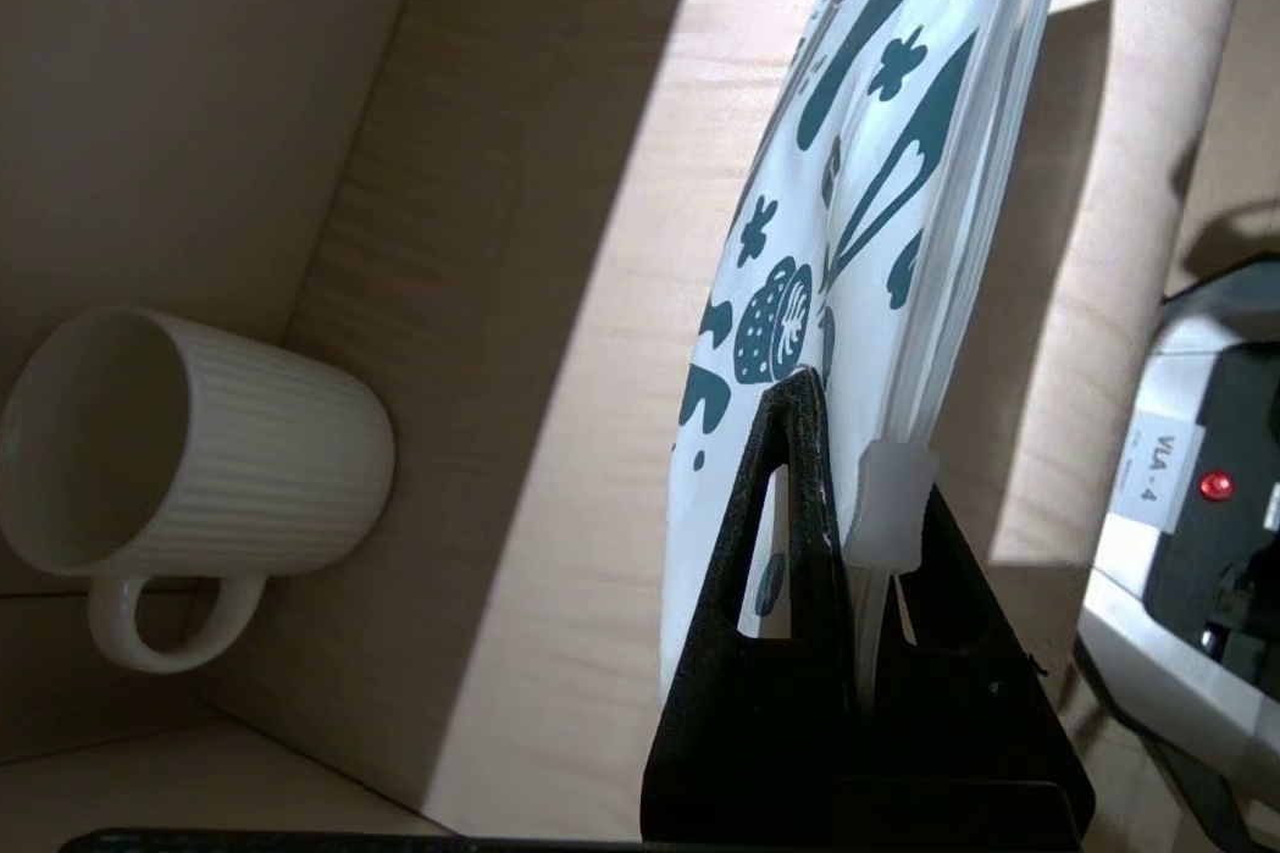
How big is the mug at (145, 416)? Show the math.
True size ≈ 11.0 cm
Endpoints: (65, 324), (282, 573)
Size in pixels = √((282 − 65)² + (573 − 324)²) = 330 px
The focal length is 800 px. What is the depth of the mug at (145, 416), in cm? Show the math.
Distance from the camera = focal length × true size / size in pixels = 800 × 11.0 / 330 = 26.7 cm
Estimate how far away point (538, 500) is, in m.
0.308
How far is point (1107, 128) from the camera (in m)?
0.270
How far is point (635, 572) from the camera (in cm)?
29.3
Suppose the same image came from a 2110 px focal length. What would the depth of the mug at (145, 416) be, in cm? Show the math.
Distance from the camera = focal length × true size / size in pixels = 2110 × 11.0 / 330 = 70.3 cm
